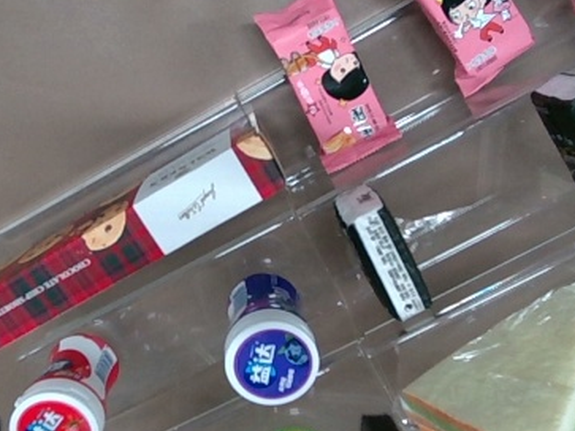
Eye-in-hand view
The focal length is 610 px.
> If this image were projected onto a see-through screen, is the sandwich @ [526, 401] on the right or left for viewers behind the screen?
Left
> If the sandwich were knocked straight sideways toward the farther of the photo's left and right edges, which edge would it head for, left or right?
Left
